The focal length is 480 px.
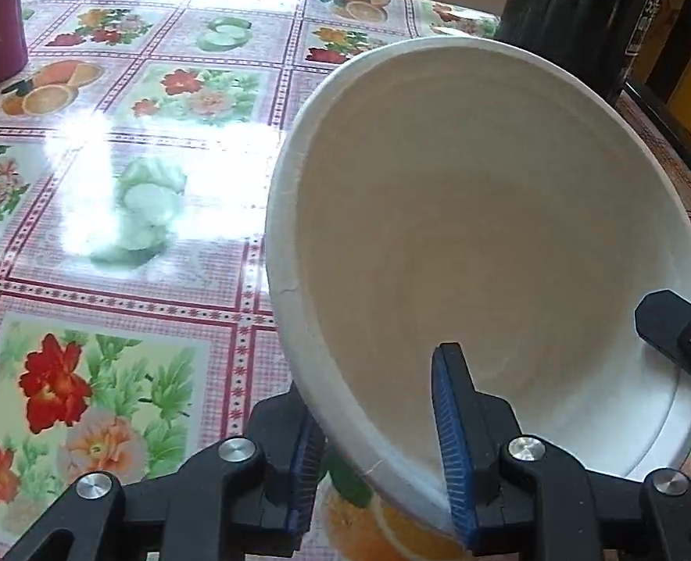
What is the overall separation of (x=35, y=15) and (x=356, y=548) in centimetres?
53.6

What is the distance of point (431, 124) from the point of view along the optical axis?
149mm

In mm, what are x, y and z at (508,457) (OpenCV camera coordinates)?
(27, 31, 75)

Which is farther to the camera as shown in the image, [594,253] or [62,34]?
[62,34]

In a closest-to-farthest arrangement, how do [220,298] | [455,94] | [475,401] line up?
[475,401], [455,94], [220,298]

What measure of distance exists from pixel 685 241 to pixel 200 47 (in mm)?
377

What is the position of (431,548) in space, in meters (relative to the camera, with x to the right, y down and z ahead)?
(0.029, 0.096, 0.151)

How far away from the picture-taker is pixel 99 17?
381 millimetres

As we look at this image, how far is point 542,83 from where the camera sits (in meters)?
0.150

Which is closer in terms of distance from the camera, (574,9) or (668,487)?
(668,487)

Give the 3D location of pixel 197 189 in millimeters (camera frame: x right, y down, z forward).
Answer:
(-80, -47, 247)

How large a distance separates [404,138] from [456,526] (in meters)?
0.112

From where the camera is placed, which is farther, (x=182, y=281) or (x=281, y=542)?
(x=182, y=281)

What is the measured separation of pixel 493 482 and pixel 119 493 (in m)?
0.063

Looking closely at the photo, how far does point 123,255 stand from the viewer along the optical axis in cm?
21.0

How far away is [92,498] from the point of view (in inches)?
2.62

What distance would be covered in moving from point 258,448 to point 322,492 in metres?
0.092

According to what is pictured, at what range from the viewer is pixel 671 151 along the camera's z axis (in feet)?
1.327

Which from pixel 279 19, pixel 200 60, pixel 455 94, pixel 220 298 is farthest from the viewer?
pixel 279 19

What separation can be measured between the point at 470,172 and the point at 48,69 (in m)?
0.348

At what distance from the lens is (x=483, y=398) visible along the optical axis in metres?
0.094

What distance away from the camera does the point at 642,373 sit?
0.136 metres

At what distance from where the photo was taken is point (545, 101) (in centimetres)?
15.2
